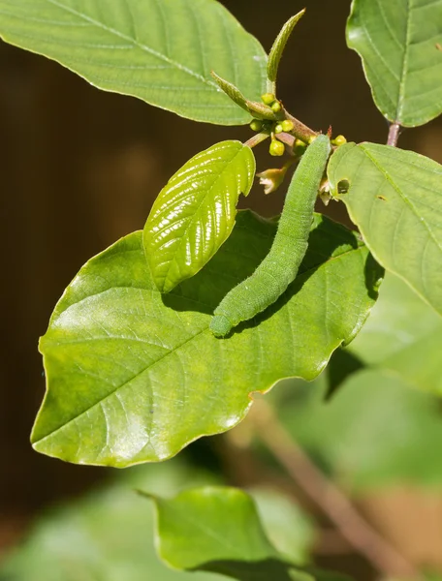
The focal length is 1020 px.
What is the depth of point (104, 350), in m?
0.14
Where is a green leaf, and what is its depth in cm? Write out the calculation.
Location: (174, 353)
Opposite edges: (41, 409), (375, 263)
Size in the image = √((375 − 41)² + (409 − 263)²) = 365 px
Physical size ≈ 4.9 cm
Depth = focal length × physical size / size in the image = 1020 × 4.9 / 365 = 13.7 cm
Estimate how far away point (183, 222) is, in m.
0.13
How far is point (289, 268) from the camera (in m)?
0.14
